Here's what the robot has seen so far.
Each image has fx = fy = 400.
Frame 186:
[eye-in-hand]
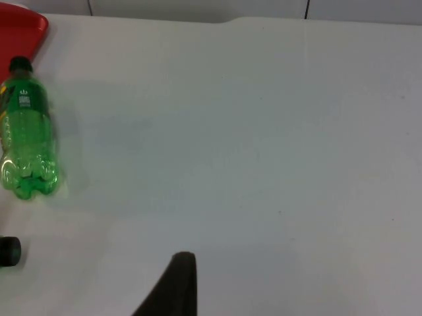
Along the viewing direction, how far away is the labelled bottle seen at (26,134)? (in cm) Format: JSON {"value_cm": 47.1}
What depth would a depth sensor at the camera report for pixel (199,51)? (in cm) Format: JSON {"value_cm": 66.7}
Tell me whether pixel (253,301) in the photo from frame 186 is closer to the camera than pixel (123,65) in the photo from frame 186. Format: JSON {"value": true}
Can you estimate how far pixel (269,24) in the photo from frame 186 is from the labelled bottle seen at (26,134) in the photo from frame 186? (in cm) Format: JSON {"value_cm": 45.8}
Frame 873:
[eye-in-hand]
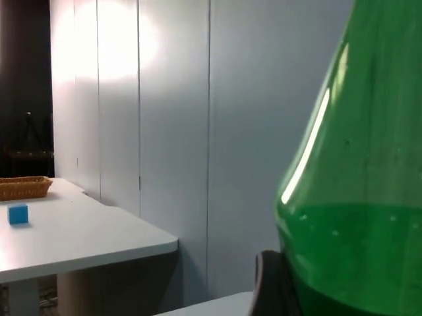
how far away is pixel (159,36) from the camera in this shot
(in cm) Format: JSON {"value_cm": 107.4}
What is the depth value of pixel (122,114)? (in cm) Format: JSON {"value_cm": 133.4}
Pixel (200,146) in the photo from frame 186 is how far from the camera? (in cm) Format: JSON {"value_cm": 52.9}
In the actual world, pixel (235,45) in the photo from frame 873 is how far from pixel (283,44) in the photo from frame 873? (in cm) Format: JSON {"value_cm": 13.9}
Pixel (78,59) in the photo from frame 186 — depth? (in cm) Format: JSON {"value_cm": 65.4}
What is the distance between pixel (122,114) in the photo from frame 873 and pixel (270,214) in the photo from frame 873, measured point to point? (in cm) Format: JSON {"value_cm": 77.8}
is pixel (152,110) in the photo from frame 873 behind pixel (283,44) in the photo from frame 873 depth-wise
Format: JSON {"value": true}
